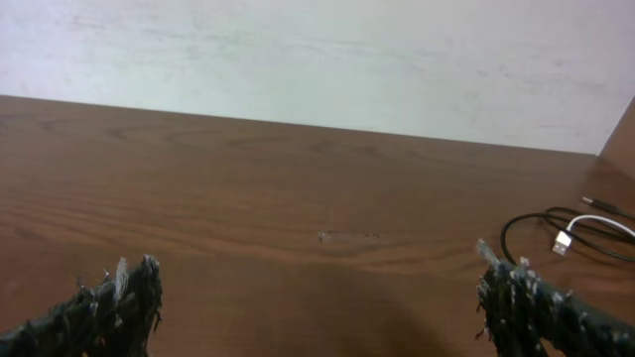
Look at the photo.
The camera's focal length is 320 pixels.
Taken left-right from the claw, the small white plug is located 12 inches right.
